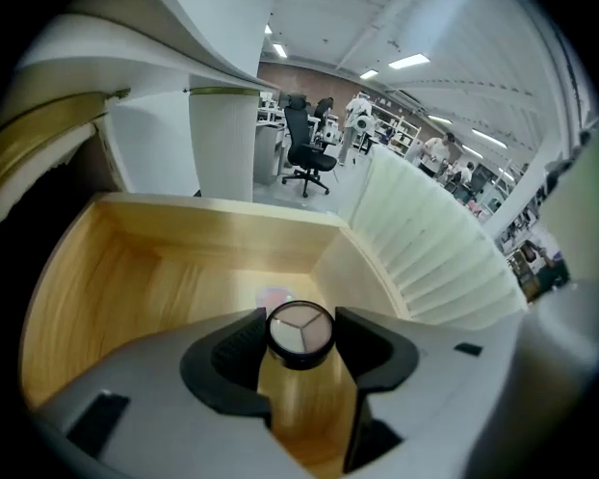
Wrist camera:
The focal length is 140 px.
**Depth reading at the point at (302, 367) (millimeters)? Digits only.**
78

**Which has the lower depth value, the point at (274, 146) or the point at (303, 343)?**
point at (303, 343)

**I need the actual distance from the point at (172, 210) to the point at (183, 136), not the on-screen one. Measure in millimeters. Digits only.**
934

